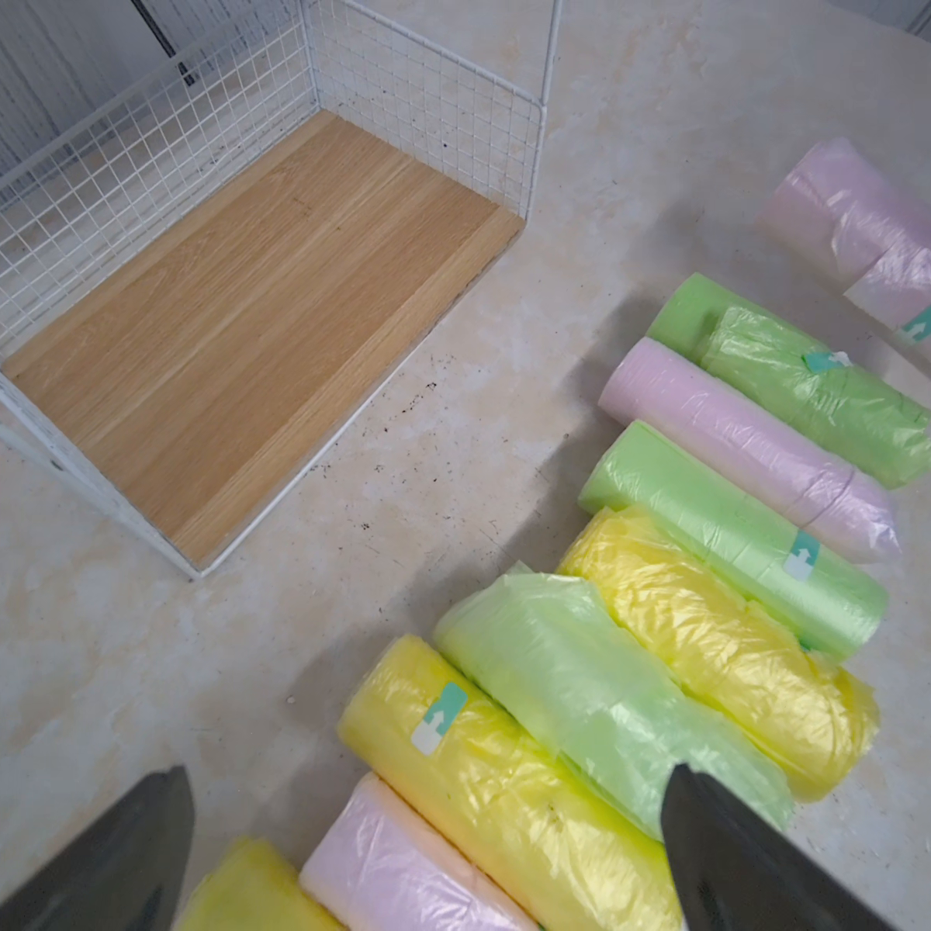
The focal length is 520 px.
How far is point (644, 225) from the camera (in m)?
0.355
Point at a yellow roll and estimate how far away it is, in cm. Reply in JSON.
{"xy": [510, 806], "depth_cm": 18.9}
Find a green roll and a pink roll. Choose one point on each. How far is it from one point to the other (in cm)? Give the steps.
Green roll: at (768, 557), depth: about 22.4 cm
Pink roll: at (804, 482), depth: about 23.9 cm
Difference across the image: about 4.1 cm
Depth difference = 23.9 - 22.4 = 1.5 cm
Distance = sqrt(difference across the image^2 + depth difference^2) = sqrt(4.1^2 + 1.5^2) = 4.4 cm
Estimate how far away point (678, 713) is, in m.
0.191
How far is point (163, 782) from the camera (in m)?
0.086
